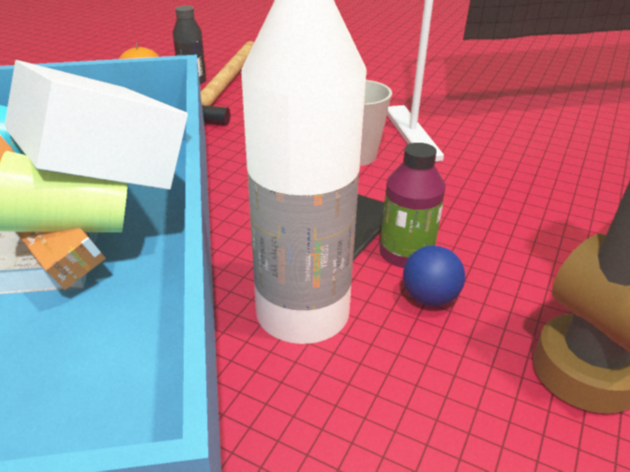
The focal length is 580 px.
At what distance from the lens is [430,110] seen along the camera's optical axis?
915mm

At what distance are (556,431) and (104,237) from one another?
0.475 m

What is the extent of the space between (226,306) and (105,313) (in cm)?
11.3

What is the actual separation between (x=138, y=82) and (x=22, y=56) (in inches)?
19.68

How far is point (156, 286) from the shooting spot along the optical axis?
0.568 meters

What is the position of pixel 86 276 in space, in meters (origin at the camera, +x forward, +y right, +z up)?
(0.577, -0.230, -0.041)

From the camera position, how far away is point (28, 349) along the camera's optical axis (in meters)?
0.497

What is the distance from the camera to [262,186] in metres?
0.432

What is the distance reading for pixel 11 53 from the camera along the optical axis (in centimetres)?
111.6

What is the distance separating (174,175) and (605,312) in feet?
1.697

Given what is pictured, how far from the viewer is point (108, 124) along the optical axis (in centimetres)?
49.8

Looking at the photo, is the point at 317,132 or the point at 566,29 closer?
the point at 317,132

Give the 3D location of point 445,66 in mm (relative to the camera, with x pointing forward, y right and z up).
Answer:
(1074, 237, 310)

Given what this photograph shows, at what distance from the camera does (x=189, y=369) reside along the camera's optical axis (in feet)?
1.097

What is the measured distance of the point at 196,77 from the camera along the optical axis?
0.701 metres
